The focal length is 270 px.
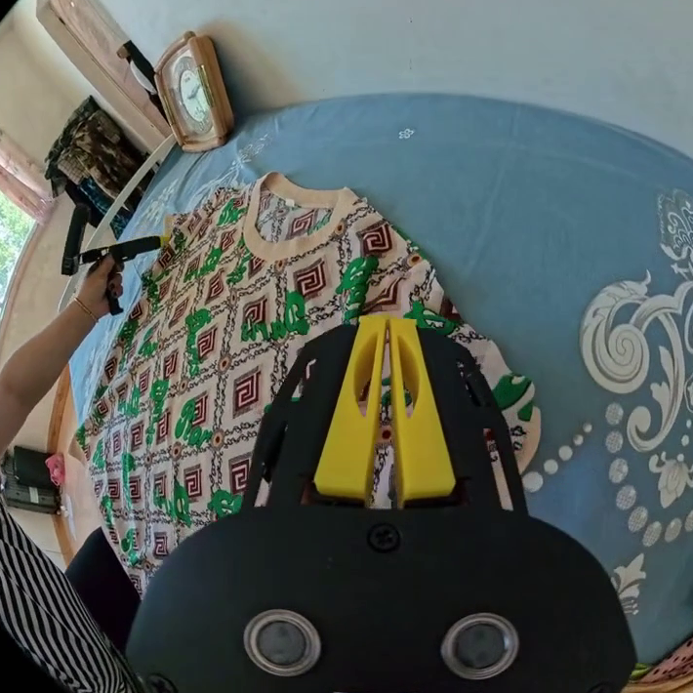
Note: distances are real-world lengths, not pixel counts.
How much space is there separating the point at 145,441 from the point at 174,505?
13.5cm

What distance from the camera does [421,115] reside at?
0.354m

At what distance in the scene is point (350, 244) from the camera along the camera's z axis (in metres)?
0.319

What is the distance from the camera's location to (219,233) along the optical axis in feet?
1.541

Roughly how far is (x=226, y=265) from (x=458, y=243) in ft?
1.163

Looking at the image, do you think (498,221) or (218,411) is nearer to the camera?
(498,221)

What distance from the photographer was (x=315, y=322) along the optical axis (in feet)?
1.008

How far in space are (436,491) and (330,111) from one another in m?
0.702

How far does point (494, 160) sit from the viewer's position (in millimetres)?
272

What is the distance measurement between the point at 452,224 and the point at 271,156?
45.7 centimetres

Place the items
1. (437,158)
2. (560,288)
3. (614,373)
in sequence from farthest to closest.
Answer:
(437,158) > (560,288) > (614,373)

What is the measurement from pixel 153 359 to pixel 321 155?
48.3 cm

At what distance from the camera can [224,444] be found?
315mm

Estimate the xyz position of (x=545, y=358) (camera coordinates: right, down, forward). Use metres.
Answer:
(0.171, 0.013, 0.198)

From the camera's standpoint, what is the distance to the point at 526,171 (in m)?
0.249

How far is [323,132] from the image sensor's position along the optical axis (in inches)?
17.85

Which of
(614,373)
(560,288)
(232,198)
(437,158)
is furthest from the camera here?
(232,198)

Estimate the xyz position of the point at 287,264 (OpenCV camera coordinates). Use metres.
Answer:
(-0.080, -0.109, 0.353)

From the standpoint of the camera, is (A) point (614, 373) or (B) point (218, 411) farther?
(B) point (218, 411)

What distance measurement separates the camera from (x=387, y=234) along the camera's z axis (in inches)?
11.85

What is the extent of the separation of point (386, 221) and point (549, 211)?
194 millimetres

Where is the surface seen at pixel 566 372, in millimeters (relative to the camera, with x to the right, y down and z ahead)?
(187, 25, 187)

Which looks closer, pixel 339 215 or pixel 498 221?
pixel 498 221
